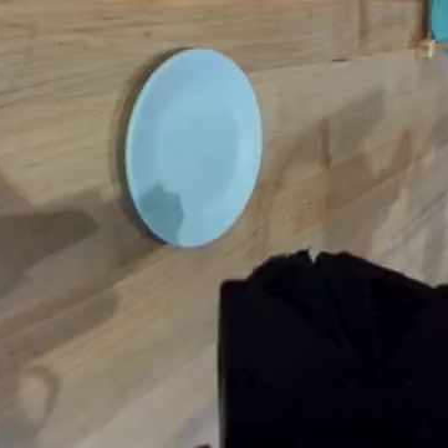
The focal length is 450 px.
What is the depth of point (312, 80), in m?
0.358
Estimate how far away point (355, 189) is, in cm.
45.6
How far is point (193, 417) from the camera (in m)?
0.330
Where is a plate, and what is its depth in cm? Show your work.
Pixel: (194, 144)
Edges: (188, 49), (188, 247)
Span in pixels = 247 - 49 = 198 px
Real span ≈ 11.3 cm
Distance = focal length · real span / span in pixels = 450 · 11.3 / 198 = 25.7 cm
